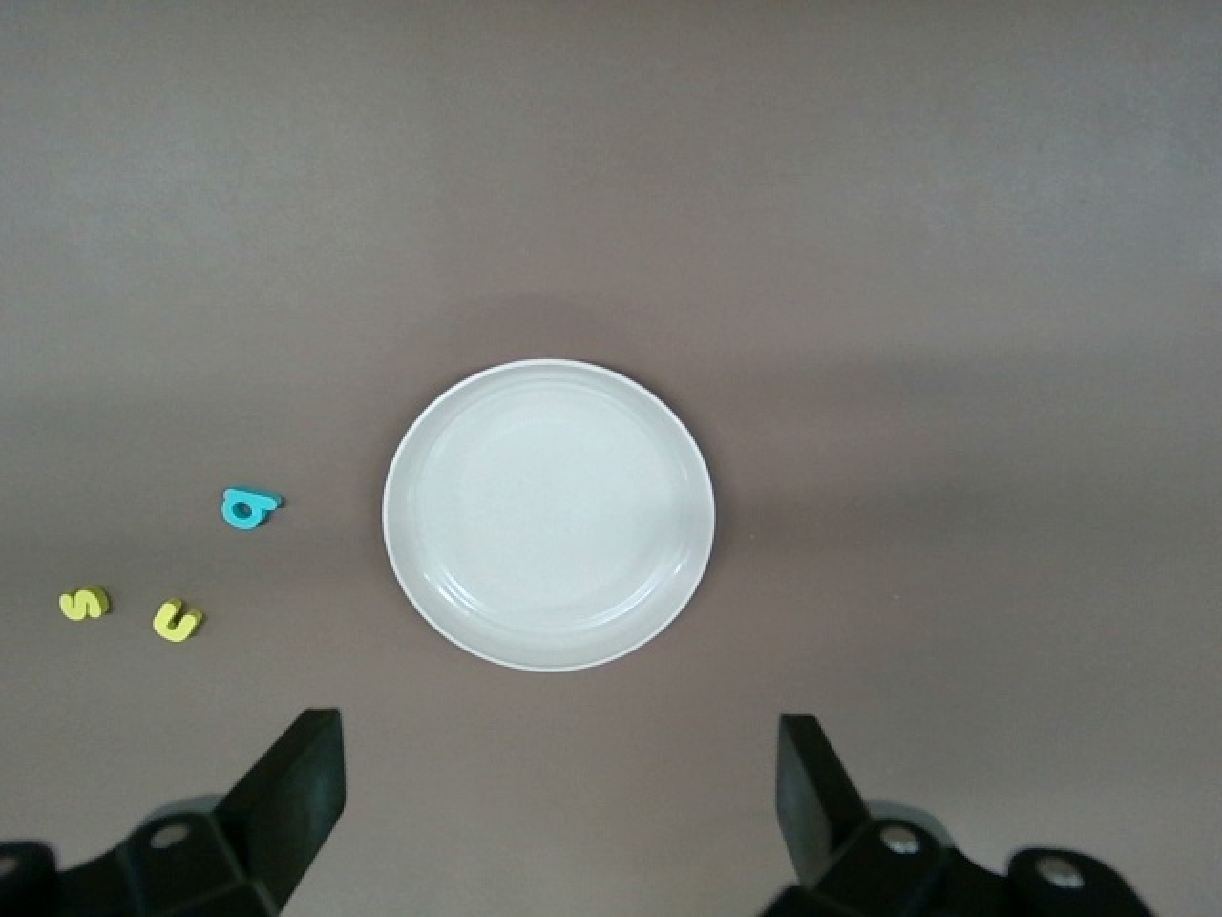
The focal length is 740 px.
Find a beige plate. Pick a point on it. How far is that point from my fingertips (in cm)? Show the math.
Where the fingertips would meet: pixel (567, 730), depth ≈ 16.4 cm
Beige plate: pixel (550, 514), depth ≈ 46.6 cm
Ahead = object depth - fingertip depth = 46.6 - 16.4 = 30.2 cm
Right of the fingertips ≈ -3.0 cm
Down from the fingertips ≈ -2.6 cm
Distance = √(ahead² + right² + down²) = √(30.2² + (-3.0)² + (-2.6)²) = 30.5 cm
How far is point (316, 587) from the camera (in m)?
0.477
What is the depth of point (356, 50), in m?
0.398
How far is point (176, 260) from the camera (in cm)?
42.2
